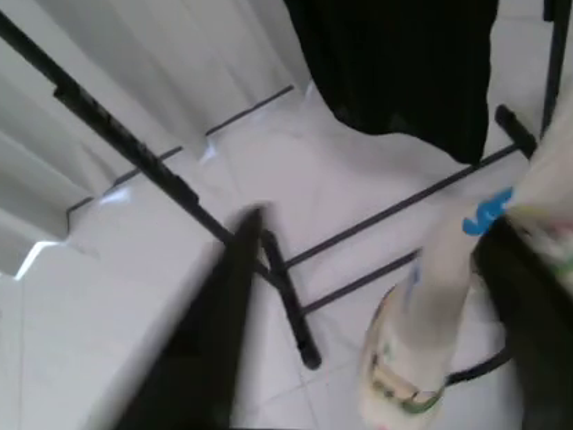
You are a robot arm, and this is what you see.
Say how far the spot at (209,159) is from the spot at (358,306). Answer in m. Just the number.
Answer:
0.74
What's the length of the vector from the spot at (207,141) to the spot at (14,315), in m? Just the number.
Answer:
0.82
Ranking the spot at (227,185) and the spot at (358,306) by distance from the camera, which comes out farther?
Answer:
spot at (227,185)
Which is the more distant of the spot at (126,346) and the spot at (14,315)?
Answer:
spot at (14,315)
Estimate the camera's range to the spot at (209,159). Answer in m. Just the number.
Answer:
1.52
